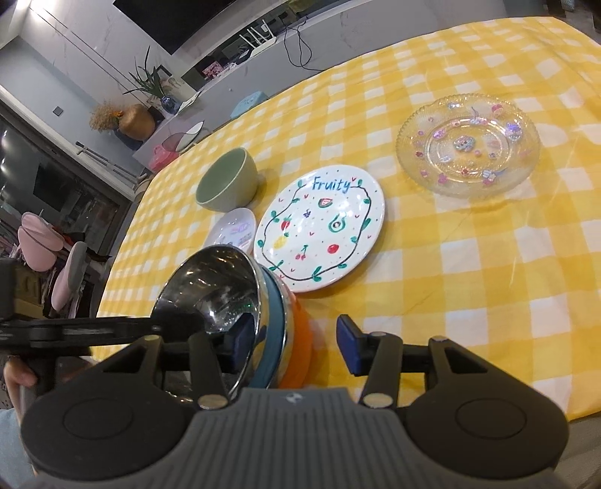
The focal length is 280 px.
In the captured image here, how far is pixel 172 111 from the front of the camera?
1840 mm

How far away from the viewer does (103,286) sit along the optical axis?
164.9 centimetres

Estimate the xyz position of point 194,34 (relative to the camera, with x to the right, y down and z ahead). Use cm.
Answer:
(-70.3, -150.5, 140.4)

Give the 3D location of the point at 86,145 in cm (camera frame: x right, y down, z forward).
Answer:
(-191.2, -98.4, 189.1)

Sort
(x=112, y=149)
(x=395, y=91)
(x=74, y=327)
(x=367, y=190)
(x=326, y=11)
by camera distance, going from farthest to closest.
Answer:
(x=112, y=149) > (x=326, y=11) > (x=395, y=91) > (x=367, y=190) > (x=74, y=327)

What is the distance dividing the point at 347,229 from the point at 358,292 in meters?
0.06

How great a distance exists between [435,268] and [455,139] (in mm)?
138

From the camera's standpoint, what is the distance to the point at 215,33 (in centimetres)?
141.2

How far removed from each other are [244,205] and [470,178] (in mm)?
273

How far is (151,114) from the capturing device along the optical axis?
2.02 m

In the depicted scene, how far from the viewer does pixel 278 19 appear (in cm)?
131.0

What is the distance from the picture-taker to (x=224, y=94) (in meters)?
1.64

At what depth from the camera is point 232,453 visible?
40 mm

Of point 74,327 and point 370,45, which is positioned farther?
point 370,45

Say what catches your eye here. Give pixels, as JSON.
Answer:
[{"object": "glass plate", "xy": [467, 145]}]

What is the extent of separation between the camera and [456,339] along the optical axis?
0.16 meters

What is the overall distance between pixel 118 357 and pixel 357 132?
338 mm

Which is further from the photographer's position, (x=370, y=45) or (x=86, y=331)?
(x=370, y=45)
